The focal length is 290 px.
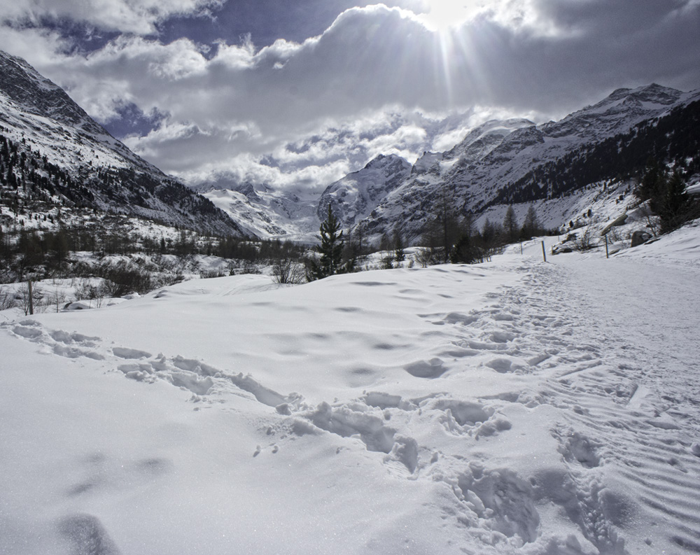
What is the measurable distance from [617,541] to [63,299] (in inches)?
1588

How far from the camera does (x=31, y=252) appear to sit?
46438mm

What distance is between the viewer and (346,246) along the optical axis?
228 ft

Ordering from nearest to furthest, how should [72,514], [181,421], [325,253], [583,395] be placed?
[72,514] → [181,421] → [583,395] → [325,253]

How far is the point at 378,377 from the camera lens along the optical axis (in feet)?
12.2

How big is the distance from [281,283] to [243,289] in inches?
119

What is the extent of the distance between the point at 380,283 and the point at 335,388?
20.9 ft

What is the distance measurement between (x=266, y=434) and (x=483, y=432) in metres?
1.96

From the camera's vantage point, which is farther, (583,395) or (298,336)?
(298,336)

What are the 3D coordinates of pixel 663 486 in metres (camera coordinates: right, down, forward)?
(2.26, 1.51, 2.11)

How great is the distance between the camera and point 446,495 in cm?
200

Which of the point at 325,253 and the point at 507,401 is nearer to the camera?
the point at 507,401

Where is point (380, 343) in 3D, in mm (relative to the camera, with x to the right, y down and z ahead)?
(496, 1072, 4777)

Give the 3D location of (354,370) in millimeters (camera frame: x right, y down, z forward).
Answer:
(60, 1232, 3879)

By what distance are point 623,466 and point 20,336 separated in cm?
728

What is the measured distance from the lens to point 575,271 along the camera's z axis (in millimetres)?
14461

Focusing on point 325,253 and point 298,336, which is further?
point 325,253

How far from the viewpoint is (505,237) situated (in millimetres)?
59844

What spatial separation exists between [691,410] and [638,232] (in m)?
32.6

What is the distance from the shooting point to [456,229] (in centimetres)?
2927

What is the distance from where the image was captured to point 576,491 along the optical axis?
2.04 m

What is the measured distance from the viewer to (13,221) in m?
78.8

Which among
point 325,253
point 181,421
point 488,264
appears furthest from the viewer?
point 325,253
